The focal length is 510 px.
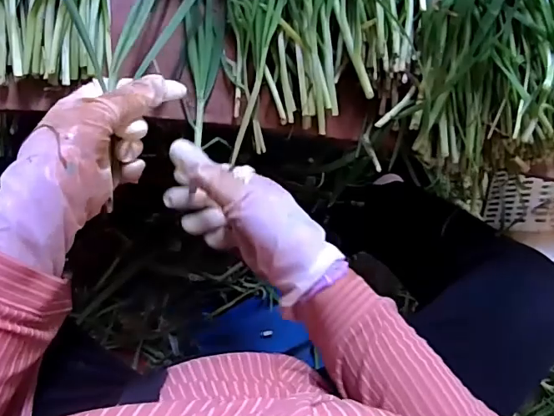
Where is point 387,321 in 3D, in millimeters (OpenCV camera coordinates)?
(82, 81, 362)

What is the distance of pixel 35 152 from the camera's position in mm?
285

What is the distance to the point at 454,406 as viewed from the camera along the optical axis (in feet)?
1.083

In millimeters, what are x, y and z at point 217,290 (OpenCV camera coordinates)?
(-76, 107, 654)

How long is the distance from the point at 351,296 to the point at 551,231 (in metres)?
0.500

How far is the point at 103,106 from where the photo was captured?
314 mm

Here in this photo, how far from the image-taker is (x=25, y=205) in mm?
274

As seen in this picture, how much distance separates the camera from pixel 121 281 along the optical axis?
70.0 cm

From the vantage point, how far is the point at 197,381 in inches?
14.53

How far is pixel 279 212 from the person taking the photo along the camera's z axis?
0.391m

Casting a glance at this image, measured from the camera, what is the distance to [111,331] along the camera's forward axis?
2.377 ft

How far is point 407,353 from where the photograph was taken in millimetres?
352

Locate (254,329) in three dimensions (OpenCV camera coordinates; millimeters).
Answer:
(-27, 150, 624)
